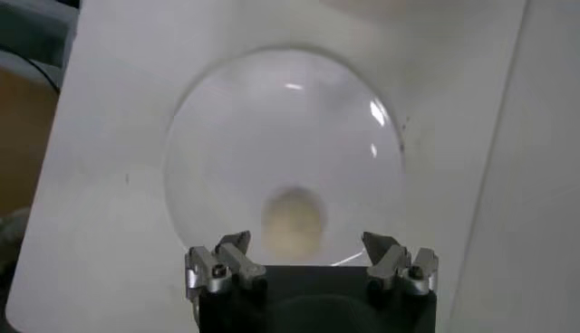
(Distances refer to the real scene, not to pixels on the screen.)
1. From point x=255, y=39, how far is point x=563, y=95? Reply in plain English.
I get 15.8 in.
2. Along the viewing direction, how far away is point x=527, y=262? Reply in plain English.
Roughly 14.8 in.
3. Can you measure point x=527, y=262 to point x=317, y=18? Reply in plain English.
Around 16.4 in.
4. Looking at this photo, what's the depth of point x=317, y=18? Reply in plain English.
I'd say 15.5 in.
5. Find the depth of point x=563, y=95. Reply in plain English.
14.8 in.
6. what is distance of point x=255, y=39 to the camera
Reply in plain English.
The camera is 15.1 in from point x=255, y=39.
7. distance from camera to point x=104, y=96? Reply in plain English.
Roughly 14.1 in from the viewpoint.
